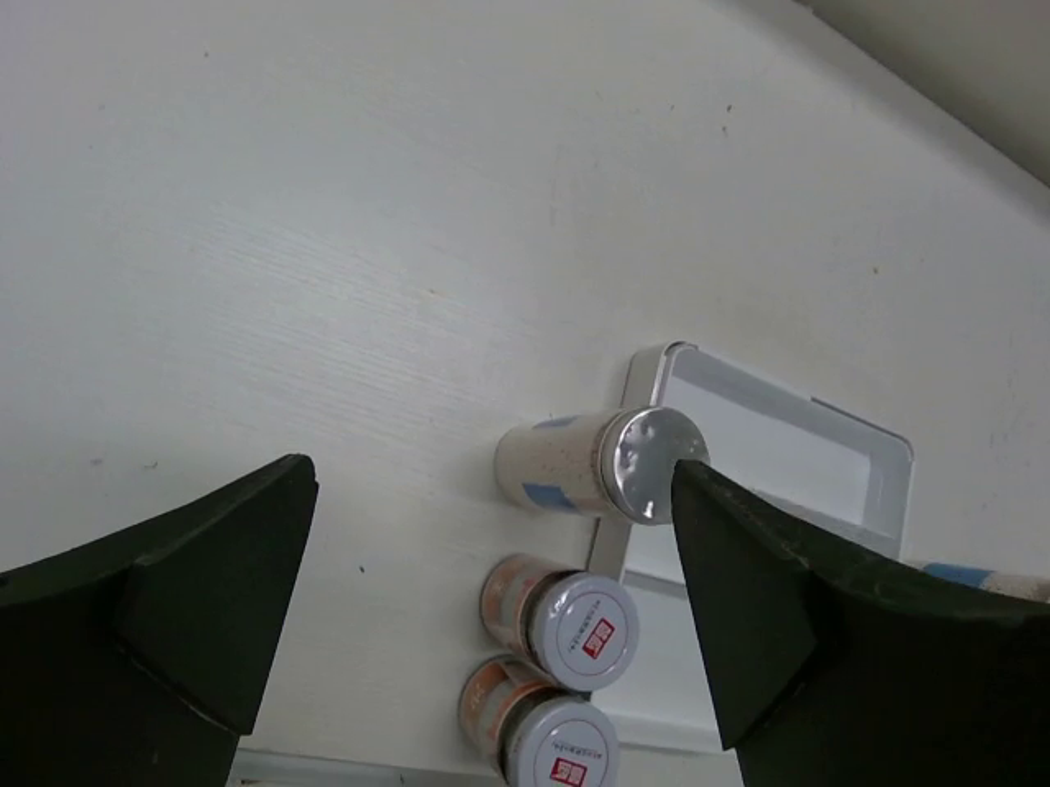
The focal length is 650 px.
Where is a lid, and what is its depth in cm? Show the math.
Location: (647, 441)
Edges: (620, 507), (677, 411)
Size in the image = √((677 - 620)² + (507 - 411)²) = 112 px
Physical size ≈ 5.6 cm
Depth = focal length × physical size / size in the image = 650 × 5.6 / 112 = 32.5 cm
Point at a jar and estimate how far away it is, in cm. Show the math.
Location: (566, 618)
Edges: (536, 664), (583, 570)
Size in the image = √((583 - 536)² + (664 - 570)²) = 105 px
Physical size ≈ 5.5 cm
Depth = focal length × physical size / size in the image = 650 × 5.5 / 105 = 34.0 cm
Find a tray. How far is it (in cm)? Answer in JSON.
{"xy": [832, 468], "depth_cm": 55.4}
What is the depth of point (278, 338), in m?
0.387
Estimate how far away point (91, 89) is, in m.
0.359
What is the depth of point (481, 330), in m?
0.441
